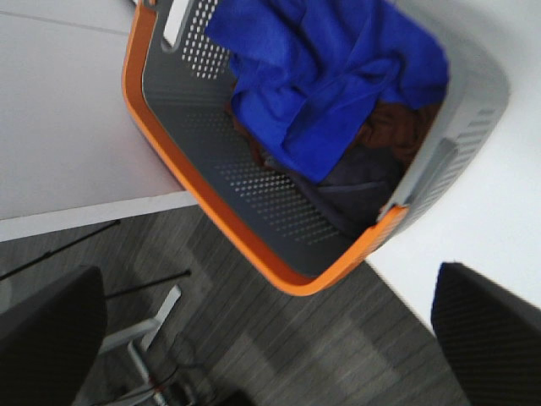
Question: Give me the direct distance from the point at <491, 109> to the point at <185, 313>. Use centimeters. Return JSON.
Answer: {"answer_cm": 206.4}

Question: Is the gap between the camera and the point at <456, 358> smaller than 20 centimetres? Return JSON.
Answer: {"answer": true}

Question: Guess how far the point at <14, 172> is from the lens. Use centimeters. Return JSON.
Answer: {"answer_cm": 40.1}

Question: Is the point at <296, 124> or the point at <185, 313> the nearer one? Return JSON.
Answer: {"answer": "point at <296, 124>"}

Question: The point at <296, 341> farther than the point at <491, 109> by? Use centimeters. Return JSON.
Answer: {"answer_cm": 131.6}

